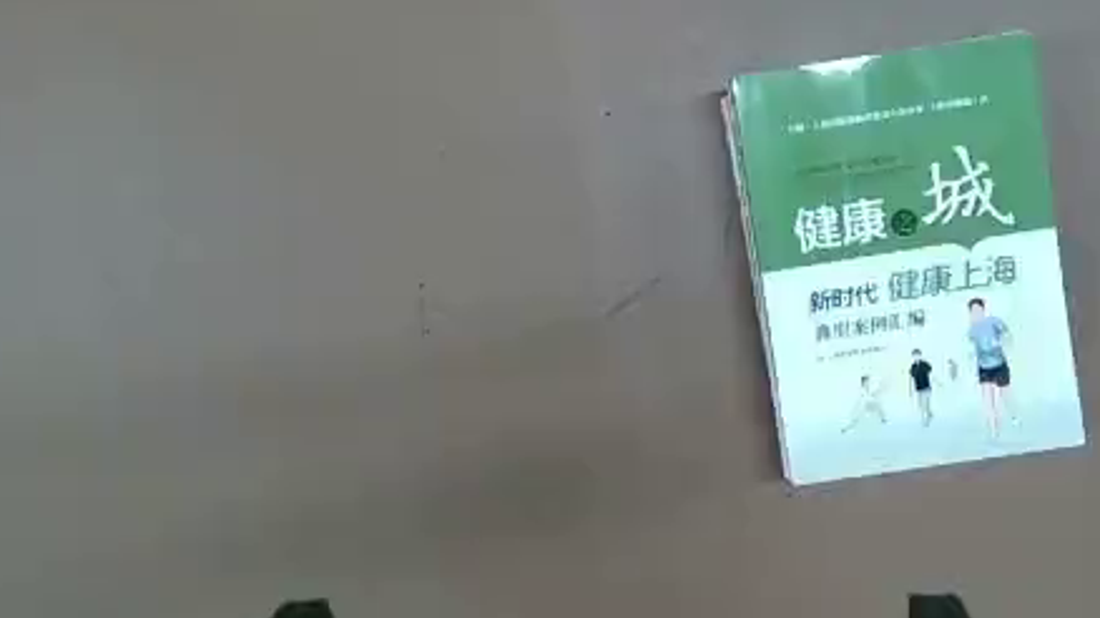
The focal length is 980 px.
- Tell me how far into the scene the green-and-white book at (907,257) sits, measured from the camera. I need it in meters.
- 0.559 m.
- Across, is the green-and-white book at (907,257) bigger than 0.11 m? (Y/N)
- Y.
